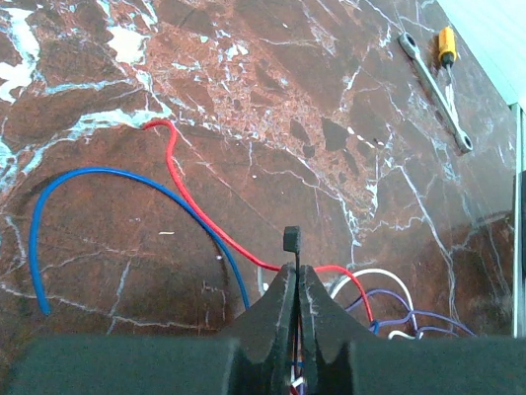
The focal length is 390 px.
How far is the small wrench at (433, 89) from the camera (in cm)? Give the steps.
True size ≈ 13.4 cm
Edges: (403, 35), (469, 152)
Size in the image = √((469 − 403)² + (152 − 35)²) = 134 px
Depth = focal length × true size / size in the image = 390 × 13.4 / 134 = 39.0 cm
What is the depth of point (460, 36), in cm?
56.0
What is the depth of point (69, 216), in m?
0.126
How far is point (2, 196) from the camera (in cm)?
11.6
